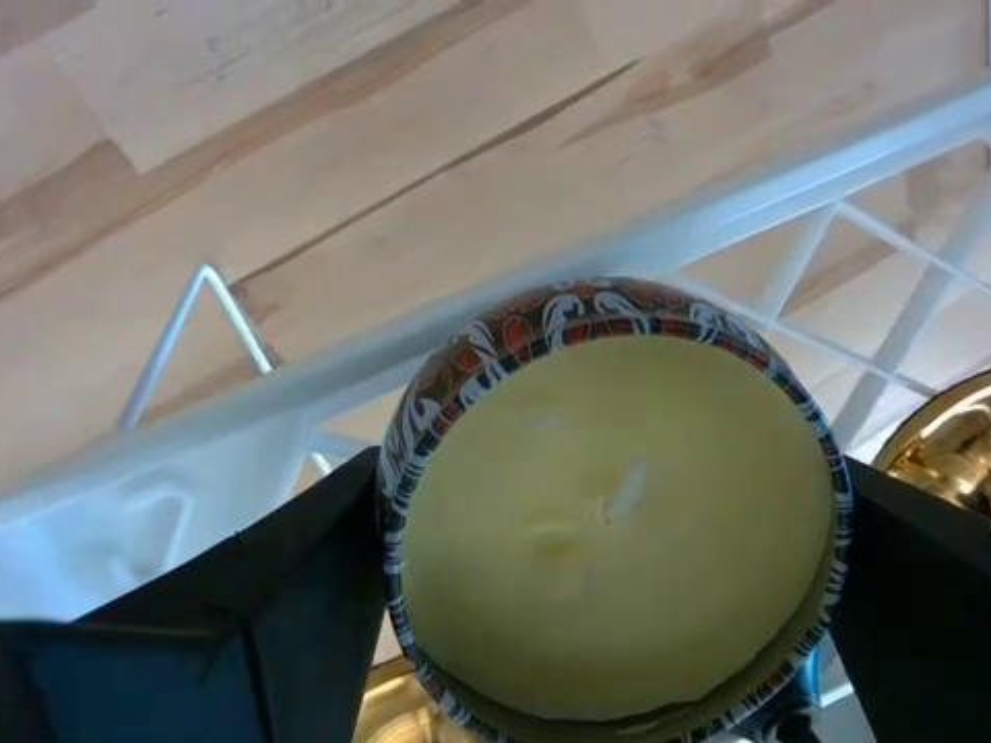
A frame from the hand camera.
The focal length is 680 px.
Q: how wide the pale-yellow tealight candle is?
A: About 53 millimetres.
